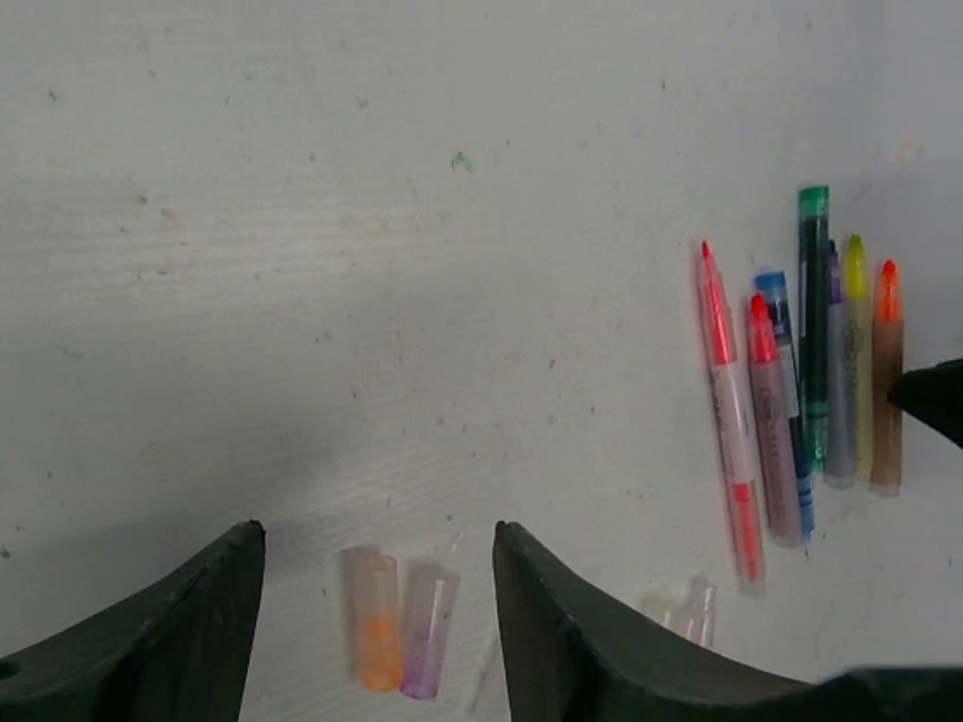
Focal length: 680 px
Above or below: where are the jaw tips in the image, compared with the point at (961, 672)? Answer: above
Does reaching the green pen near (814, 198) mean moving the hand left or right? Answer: right
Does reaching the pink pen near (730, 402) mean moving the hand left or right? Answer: right
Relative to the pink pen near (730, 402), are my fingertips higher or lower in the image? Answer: lower
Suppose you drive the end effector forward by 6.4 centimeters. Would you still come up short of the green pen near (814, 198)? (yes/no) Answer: yes
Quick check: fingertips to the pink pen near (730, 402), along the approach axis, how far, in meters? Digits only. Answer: 0.091
